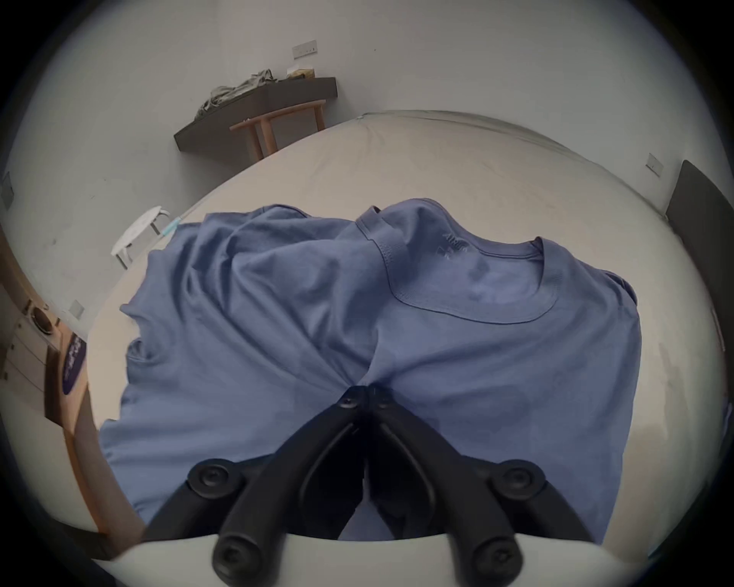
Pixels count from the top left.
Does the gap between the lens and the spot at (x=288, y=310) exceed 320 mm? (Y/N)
N
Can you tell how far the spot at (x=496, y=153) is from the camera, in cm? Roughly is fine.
roughly 37 cm
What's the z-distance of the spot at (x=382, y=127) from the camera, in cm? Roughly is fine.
roughly 55 cm
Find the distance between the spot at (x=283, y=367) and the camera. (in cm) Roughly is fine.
roughly 12 cm
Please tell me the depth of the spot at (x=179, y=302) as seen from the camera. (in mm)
roughly 159 mm
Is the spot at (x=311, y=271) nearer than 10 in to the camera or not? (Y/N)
Y
